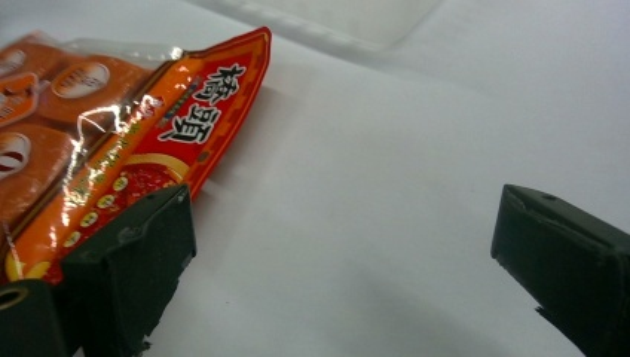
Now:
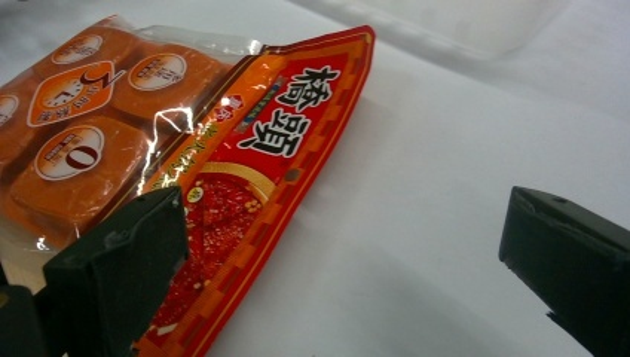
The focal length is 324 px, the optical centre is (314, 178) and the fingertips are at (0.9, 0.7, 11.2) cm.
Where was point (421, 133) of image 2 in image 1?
[321, 114]
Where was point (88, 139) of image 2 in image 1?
[14, 145]
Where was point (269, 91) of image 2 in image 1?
[188, 90]
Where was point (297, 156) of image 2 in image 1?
[208, 141]
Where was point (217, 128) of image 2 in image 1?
[140, 126]
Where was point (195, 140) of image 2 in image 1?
[120, 137]
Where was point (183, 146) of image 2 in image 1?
[108, 144]
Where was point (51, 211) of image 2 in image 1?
out of view
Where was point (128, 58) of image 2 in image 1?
[52, 70]
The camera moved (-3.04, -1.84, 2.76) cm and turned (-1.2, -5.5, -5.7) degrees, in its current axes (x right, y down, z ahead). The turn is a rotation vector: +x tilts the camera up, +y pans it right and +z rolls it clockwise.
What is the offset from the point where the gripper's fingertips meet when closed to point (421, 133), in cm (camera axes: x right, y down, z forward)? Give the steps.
In image 1: (321, 114)
Lens distortion: small
With the camera's turn undone = (321, 114) rotated by (1.2, 5.5, 5.7) degrees = (359, 109)
Shift in x = 359 - 421 = -62 px
Pixels from centre = 359 - 314 = 45 px
Depth = (focal length * move right - pixels from centre * move ahead) / shift = (324 * (-3.04) - 45 * 2.76) / (-62) = (-984.96 - 124.2) / (-62) = -1109.16 / (-62) = 17.9 cm
Right of the camera = (x - centre x) * depth / focal length = (421 - 314) * 17.9 / 324 = 5.9 cm
Down from the camera = (y - centre y) * depth / focal length = (133 - 178) * 17.9 / 324 = -2.5 cm
From the fingertips = (right, down, depth) - fingertips = (5.9, -2.5, 17.9) - (0.9, 0.7, 11.2) = (5.0, -3.2, 6.7) cm
Between the fingers? no
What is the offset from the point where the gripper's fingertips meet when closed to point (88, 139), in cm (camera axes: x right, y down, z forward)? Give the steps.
In image 1: (14, 145)
Lens distortion: small
With the camera's turn undone = (14, 145) rotated by (1.2, 5.5, 5.7) degrees = (71, 115)
Shift in y = 115 - 139 = -24 px
Pixels from centre = 115 - 178 = -63 px
Depth = (focal length * move down - pixels from centre * move ahead) / shift = (324 * (-1.84) - (-63) * 2.76) / (-24) = (-596.16 - (-173.88)) / (-24) = -422.28 / (-24) = 17.6 cm
Right of the camera = (x - centre x) * depth / focal length = (88 - 314) * 17.6 / 324 = -12.3 cm
Down from the camera = (y - centre y) * depth / focal length = (139 - 178) * 17.6 / 324 = -2.1 cm
From the fingertips = (right, down, depth) - fingertips = (-12.3, -2.1, 17.6) - (0.9, 0.7, 11.2) = (-13.2, -2.8, 6.4) cm
Between the fingers? no
